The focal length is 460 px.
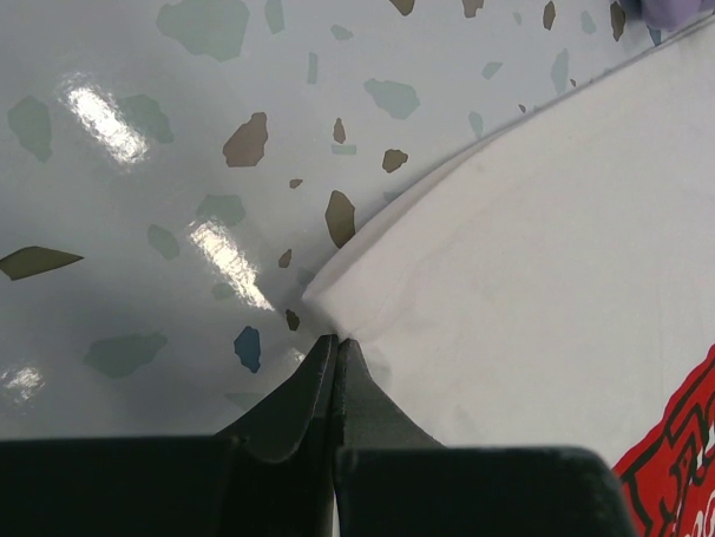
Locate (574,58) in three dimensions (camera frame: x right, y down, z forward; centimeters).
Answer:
(11.0, -10.6, 23.0)

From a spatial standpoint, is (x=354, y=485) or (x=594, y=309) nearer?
(x=354, y=485)

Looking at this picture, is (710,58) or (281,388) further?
(710,58)

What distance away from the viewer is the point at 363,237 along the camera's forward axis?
17.4 cm

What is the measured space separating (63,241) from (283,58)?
88 mm

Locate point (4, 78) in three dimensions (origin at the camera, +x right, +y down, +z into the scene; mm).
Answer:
(-89, -48, 117)

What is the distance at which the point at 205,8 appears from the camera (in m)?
0.140

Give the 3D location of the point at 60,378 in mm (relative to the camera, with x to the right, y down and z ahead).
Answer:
(-83, 31, 128)

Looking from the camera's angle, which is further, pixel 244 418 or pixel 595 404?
pixel 595 404

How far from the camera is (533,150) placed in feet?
0.717

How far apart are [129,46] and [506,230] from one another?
0.542 ft

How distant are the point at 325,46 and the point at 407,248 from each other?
0.080 m

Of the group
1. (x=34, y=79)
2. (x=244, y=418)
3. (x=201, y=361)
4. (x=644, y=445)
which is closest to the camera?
(x=244, y=418)

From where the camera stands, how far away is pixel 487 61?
200mm

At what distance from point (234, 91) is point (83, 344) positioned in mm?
88

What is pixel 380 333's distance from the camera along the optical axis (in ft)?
0.595

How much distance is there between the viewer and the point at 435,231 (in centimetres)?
19.2

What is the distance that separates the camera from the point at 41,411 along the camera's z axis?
12.6 cm

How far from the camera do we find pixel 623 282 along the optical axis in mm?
269

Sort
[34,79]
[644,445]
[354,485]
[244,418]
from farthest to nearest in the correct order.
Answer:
1. [644,445]
2. [34,79]
3. [244,418]
4. [354,485]

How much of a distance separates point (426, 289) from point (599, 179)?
0.131 metres

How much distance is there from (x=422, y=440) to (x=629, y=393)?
10.32 inches

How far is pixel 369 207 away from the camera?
17.5 centimetres
